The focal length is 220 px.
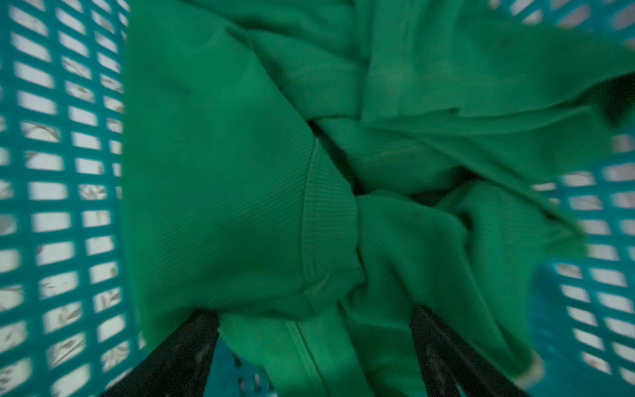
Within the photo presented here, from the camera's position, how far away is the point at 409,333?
0.105m

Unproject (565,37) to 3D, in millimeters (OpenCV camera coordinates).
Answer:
(105, -61, 93)

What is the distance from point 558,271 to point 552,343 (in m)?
0.037

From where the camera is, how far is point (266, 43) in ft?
0.341

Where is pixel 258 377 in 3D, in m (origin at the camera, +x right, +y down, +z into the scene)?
(-0.033, 0.100, 0.128)

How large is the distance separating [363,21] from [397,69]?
0.031m

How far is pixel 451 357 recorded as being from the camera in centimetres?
6.9

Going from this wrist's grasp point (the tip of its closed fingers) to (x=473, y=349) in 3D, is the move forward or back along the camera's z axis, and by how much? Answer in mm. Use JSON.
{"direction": "back", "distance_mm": 25}

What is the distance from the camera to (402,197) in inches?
4.27

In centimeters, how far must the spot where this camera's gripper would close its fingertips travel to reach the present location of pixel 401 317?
4.0

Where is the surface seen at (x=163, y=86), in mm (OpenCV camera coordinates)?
(-70, -46, 102)

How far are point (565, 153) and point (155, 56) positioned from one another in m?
0.188

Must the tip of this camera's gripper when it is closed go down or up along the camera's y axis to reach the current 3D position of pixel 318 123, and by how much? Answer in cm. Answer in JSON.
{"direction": "up", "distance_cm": 8.2}

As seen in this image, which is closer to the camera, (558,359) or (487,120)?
(487,120)

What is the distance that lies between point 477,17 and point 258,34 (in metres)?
0.105

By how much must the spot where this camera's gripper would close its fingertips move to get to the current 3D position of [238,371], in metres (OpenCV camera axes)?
(-0.044, 0.046, 0.034)

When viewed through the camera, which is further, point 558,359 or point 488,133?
point 558,359

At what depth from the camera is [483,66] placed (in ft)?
0.320

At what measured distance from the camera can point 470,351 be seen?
6.7 centimetres

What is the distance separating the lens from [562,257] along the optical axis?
109 mm

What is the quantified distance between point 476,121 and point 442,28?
40 millimetres

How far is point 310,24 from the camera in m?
0.110

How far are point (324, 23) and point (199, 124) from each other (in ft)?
0.252

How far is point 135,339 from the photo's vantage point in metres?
0.103

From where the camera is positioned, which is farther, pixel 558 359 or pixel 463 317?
pixel 558 359
